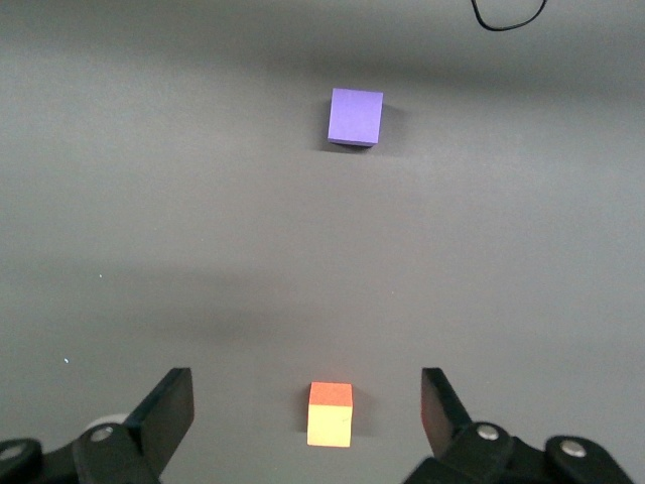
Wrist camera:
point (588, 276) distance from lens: 55.4 cm.
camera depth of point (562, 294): 55.9 cm.
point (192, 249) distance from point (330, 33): 35.1 cm.
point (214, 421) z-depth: 60.3 cm.
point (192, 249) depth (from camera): 56.1 cm.
